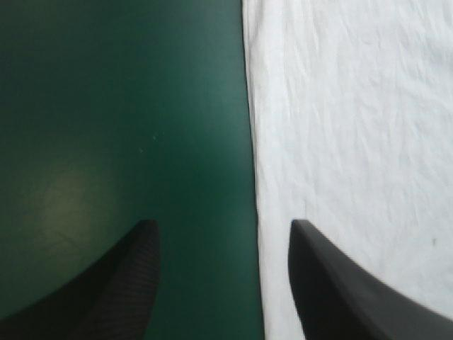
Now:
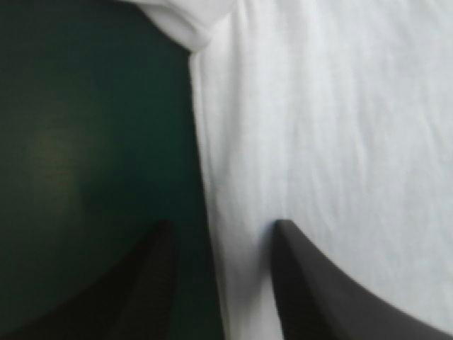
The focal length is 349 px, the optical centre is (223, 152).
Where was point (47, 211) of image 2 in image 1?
[173, 65]
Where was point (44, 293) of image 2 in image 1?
[167, 107]
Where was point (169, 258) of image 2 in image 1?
on the gripper
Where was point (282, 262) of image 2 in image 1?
on the gripper
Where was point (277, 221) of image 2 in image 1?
on the gripper
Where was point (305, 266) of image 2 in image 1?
on the gripper
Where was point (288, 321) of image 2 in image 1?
on the gripper
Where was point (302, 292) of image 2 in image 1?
on the gripper
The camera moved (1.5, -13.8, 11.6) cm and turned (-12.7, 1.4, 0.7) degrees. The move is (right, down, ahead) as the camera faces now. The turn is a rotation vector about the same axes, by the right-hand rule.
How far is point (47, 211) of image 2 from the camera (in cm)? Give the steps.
Match in image 1: (173, 65)
Lens distortion: small
With the camera's turn undone = (173, 65) rotated by (12.7, -1.4, -0.7) degrees = (158, -23)
Shift in y = -23 - 211 = -234 px
Pixels from centre = -23 - 152 = -175 px
Depth = (focal length × move down - pixels from centre × move ahead) / shift = (349 × (-13.8) - (-175) × 11.6) / (-234) = (-4816.2 - (-2030)) / (-234) = -2786.2 / (-234) = 11.9 cm
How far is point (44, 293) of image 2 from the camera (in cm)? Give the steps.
Match in image 1: (167, 107)
Lens distortion: small
With the camera's turn undone = (167, 107) rotated by (12.7, -1.4, -0.7) degrees = (154, 25)
Shift in y = 25 - 293 = -268 px
Pixels from centre = 25 - 152 = -127 px
Depth = (focal length × move down - pixels from centre × move ahead) / shift = (349 × (-13.8) - (-127) × 11.6) / (-268) = (-4816.2 - (-1473.2)) / (-268) = -3343 / (-268) = 12.5 cm
